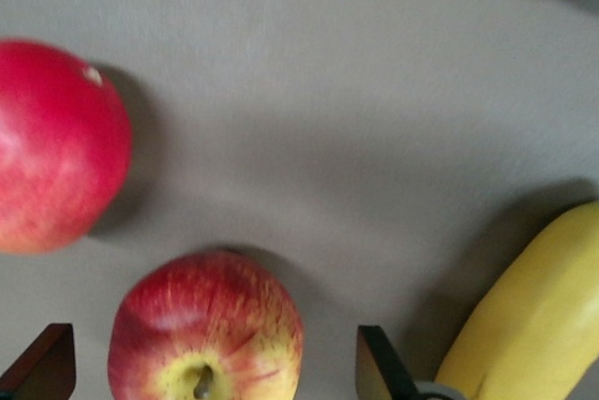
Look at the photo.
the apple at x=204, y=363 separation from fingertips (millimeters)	5
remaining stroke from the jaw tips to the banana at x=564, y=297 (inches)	0.3
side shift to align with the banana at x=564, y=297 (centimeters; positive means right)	12.5
